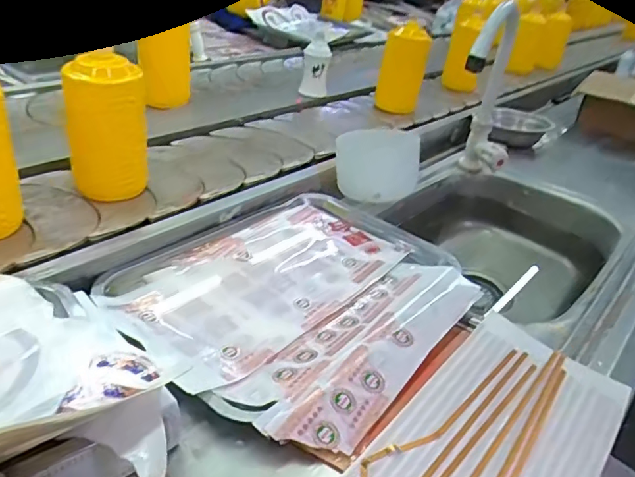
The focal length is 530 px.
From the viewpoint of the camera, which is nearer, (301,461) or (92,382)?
(92,382)

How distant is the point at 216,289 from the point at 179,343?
95 millimetres

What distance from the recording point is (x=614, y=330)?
595 mm

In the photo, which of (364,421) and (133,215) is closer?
(364,421)

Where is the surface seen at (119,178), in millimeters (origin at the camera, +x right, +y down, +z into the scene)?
(-246, -75, 655)

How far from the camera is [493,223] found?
927mm

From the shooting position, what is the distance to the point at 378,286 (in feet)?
1.972

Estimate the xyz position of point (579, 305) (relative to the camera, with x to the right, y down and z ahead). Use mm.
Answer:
(338, 86, 679)

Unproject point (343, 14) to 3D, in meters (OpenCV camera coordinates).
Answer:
(0.105, -0.897, 2.105)

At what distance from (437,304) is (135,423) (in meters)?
0.338

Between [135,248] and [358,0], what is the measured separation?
71.22 inches

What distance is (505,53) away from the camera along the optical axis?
2.880 ft

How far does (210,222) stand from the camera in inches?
26.01

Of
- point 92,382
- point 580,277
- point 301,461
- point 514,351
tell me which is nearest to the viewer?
point 92,382

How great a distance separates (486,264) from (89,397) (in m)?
0.754

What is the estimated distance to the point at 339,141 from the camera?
78.1 cm

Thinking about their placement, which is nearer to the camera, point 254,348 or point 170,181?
point 254,348

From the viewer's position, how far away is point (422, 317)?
1.776 feet

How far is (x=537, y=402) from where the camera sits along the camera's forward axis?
48.5 cm

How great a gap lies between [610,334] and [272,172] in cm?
49.1

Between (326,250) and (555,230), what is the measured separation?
57.4 cm

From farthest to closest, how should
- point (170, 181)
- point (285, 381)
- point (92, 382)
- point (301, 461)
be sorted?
point (170, 181)
point (285, 381)
point (301, 461)
point (92, 382)

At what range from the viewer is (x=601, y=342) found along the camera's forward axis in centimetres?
56.9
